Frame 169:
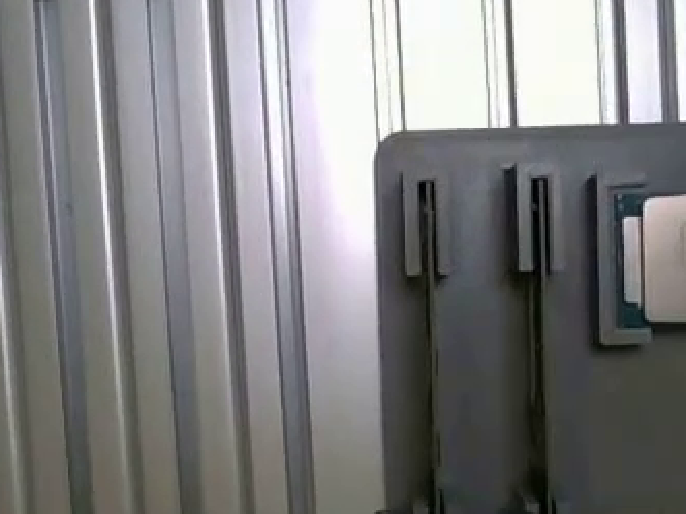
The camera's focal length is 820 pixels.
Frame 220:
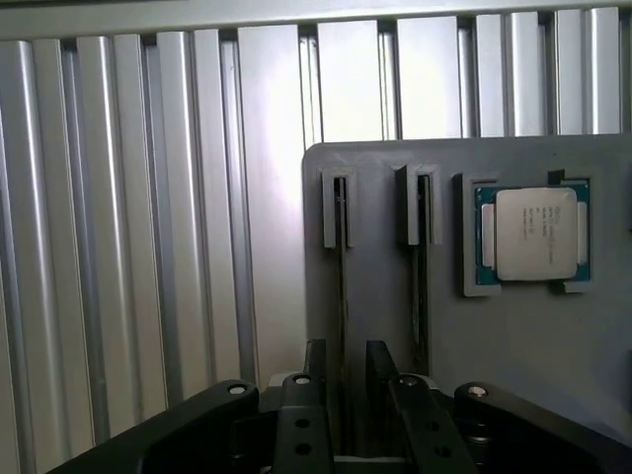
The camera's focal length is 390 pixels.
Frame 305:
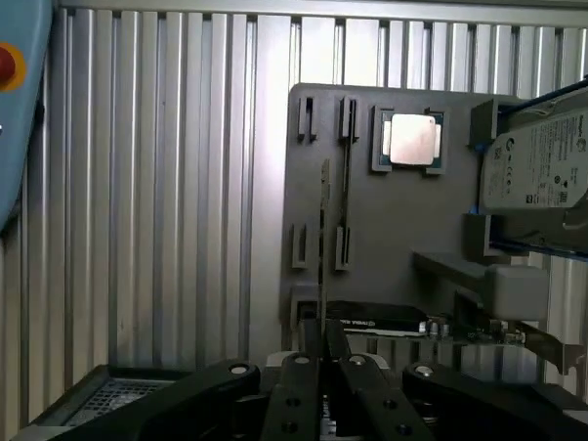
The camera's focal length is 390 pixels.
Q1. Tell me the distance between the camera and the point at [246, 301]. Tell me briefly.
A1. The depth of the point at [246, 301] is 13.7 inches.

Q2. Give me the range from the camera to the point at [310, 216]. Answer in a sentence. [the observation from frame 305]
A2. The z-distance from the camera to the point at [310, 216] is 13.4 inches.

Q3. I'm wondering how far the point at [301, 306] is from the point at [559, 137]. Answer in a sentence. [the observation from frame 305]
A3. A straight line from the point at [559, 137] to the point at [301, 306] would be 8.4 inches long.

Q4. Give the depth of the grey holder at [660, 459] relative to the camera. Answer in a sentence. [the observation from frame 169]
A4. The distance from the camera to the grey holder at [660, 459] is 10.8 inches.

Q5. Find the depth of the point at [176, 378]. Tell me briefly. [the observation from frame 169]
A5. The scene depth at the point at [176, 378] is 11.6 inches.

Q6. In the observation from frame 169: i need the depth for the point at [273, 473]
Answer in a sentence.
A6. Seen from the camera, the point at [273, 473] lies at a depth of 11.4 inches.

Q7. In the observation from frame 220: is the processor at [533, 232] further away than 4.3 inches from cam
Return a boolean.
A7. true

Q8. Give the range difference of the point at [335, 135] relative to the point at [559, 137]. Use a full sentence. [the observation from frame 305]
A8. The depth of the point at [335, 135] minus the depth of the point at [559, 137] comes out to 3.6 inches.

